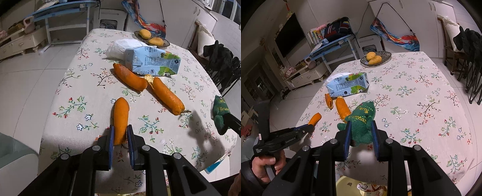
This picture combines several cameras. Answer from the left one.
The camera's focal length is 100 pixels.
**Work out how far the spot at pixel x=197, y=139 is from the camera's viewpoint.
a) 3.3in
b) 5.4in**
b

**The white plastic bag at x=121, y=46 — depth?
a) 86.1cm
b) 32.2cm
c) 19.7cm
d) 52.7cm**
c

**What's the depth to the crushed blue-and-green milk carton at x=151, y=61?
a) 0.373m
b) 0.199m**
b

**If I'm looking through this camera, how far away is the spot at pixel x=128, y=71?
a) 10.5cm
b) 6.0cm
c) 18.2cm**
c

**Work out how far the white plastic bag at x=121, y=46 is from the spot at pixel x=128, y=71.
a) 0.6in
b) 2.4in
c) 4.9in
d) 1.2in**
b

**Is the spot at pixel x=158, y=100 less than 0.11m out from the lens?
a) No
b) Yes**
a

